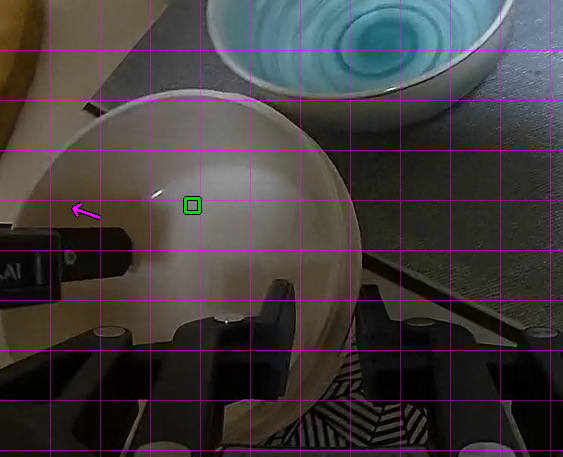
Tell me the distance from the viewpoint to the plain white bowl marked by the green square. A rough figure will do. 178 millimeters
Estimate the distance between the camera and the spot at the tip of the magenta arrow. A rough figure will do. 172 millimeters
